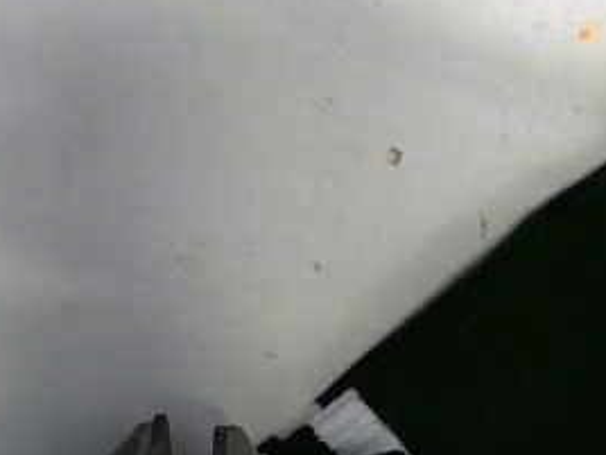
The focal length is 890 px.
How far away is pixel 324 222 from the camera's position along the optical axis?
6.01 inches

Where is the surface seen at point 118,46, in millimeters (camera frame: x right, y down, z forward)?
(-26, -25, 128)

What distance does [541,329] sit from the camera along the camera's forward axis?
17.7cm

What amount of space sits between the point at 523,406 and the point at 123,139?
0.323 ft

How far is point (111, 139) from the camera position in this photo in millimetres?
131

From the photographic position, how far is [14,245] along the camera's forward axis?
12.7cm

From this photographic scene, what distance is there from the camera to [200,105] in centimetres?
13.6

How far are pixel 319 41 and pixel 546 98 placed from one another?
0.160ft

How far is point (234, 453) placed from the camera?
0.402 ft

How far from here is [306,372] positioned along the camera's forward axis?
15.9cm

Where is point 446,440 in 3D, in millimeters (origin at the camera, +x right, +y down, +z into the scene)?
(28, 42, 173)

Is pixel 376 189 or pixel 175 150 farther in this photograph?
pixel 376 189

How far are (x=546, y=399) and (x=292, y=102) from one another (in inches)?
3.30

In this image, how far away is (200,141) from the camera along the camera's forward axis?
138 mm

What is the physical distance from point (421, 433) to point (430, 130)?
5.7 centimetres

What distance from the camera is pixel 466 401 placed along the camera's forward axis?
0.17 meters

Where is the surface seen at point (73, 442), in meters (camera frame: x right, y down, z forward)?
(-0.038, 0.035, 0.140)
